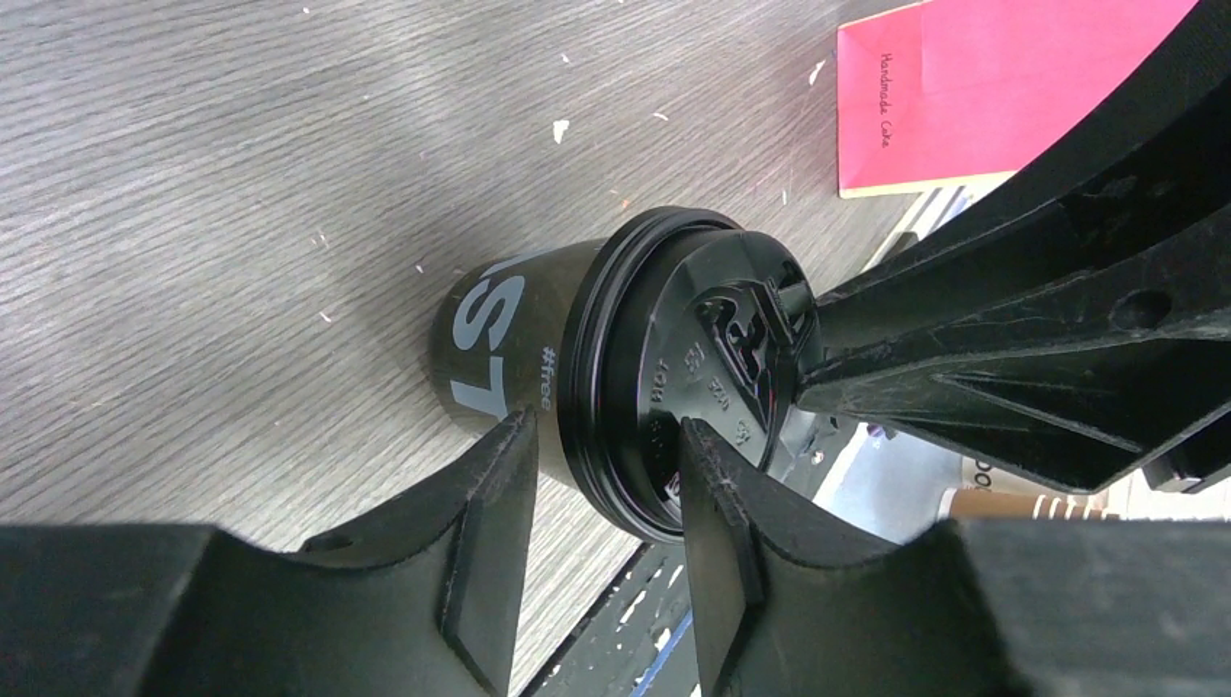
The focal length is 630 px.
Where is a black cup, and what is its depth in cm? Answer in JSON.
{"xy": [639, 330], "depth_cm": 13.9}
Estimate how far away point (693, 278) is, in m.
0.148
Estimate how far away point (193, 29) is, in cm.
15.4
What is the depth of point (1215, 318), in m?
0.112
